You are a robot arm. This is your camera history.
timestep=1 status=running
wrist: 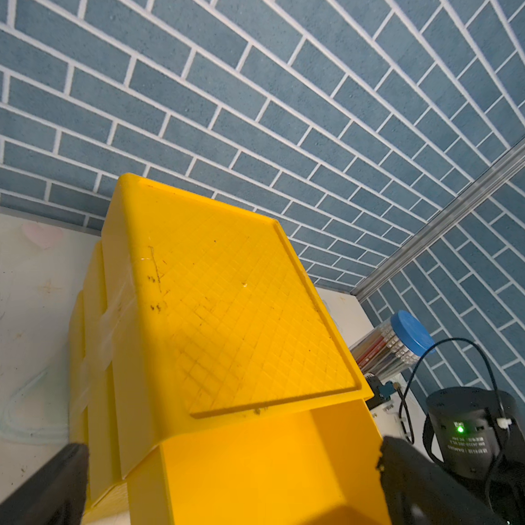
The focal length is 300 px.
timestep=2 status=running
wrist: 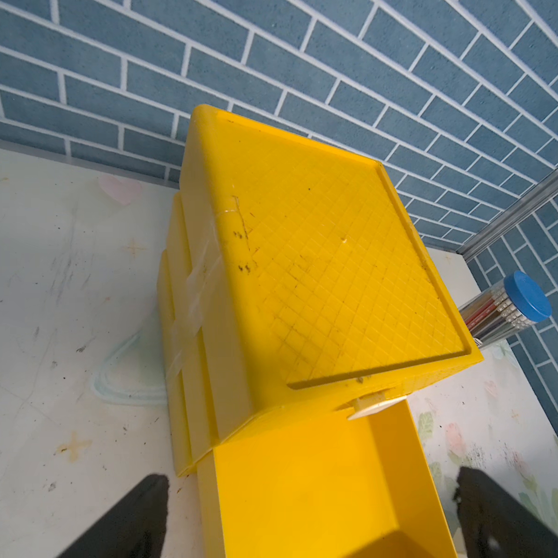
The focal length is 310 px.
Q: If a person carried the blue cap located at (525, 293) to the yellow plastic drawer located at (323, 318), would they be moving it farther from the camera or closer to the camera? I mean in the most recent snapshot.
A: closer
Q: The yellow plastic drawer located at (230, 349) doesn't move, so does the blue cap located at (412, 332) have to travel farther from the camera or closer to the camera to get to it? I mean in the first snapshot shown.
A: closer
